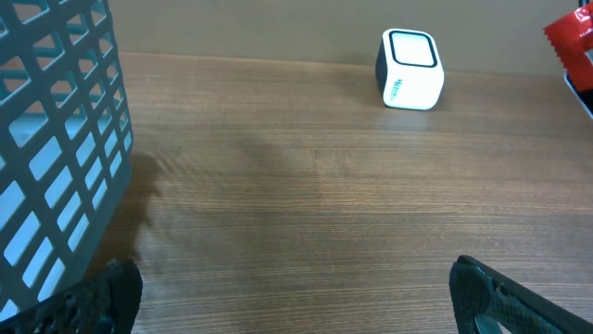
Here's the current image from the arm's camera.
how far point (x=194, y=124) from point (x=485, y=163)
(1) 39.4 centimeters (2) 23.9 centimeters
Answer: (1) 39.4 centimeters
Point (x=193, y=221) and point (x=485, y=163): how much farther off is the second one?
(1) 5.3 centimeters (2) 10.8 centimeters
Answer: (2) 10.8 centimeters
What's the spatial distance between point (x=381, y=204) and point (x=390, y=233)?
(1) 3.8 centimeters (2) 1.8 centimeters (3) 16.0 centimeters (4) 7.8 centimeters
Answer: (1) 3.8 centimeters
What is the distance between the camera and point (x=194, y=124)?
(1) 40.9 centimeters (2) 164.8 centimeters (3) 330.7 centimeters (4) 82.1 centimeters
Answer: (1) 40.9 centimeters
